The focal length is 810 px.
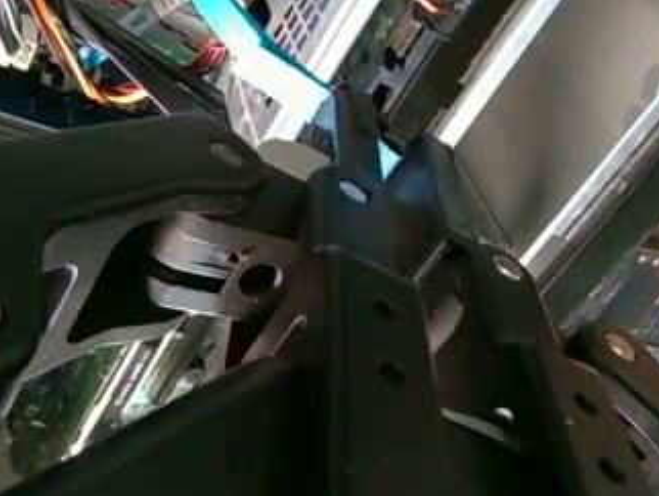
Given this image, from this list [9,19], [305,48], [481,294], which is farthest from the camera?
[9,19]

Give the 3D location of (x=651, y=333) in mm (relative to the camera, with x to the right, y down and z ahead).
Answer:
(220, 58, 558)

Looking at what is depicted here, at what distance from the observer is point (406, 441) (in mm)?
75

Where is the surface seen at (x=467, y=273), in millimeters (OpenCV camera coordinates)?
(20, 4, 120)

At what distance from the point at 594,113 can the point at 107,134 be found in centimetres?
19.6

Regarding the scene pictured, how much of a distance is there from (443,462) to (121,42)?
8.97 inches

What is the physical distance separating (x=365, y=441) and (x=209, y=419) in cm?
1.5

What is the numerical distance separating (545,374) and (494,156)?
213 mm

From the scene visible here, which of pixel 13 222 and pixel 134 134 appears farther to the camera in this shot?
pixel 134 134

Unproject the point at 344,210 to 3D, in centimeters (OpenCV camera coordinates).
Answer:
(0.2, -0.5, 11.5)

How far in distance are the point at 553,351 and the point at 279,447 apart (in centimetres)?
4.2

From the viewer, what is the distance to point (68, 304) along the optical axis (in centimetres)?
9.3

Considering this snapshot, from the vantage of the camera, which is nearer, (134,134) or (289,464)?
(289,464)

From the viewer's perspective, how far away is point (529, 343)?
10.3cm

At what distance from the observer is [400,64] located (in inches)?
7.92

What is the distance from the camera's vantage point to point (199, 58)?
0.926 ft

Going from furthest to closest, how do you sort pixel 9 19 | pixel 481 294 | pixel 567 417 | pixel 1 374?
pixel 9 19 → pixel 481 294 → pixel 567 417 → pixel 1 374

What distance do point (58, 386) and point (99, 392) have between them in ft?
0.200

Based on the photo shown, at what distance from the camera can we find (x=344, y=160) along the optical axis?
0.425ft

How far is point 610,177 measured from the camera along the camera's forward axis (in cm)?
22.3

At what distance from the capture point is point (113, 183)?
94mm

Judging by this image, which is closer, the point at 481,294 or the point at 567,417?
the point at 567,417

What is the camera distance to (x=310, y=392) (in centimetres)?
8.3
